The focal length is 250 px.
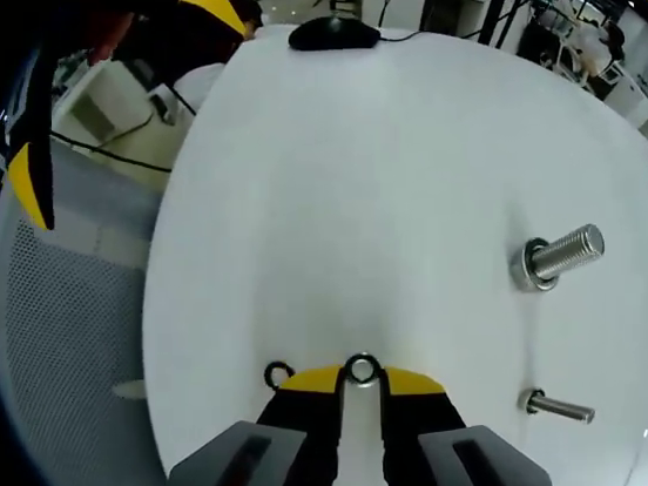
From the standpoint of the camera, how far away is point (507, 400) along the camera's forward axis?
9.9cm

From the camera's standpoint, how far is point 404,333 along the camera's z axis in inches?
4.93

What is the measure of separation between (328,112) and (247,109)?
3.11 inches

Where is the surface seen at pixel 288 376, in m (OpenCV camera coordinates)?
(-0.022, 0.074, 0.124)

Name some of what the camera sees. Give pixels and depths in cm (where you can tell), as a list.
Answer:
- small upright bolt (560,409)
- small washer (364,369): 12.0 cm

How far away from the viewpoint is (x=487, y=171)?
0.506 feet

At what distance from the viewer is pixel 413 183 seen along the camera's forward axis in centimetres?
15.6

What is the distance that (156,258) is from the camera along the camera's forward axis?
0.532 ft

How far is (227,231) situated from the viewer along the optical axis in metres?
0.16

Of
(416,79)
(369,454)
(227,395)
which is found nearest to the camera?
(369,454)

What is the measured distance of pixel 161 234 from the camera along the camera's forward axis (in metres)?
0.17

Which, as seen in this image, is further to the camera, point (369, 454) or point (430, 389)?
point (369, 454)

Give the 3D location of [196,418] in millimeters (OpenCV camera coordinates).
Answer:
(-90, 113, 120)

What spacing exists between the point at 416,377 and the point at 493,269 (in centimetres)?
9.1

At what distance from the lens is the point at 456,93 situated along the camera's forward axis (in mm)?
189

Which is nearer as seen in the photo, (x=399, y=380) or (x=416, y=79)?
(x=399, y=380)

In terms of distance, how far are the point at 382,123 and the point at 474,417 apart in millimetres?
217

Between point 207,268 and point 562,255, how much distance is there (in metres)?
0.21
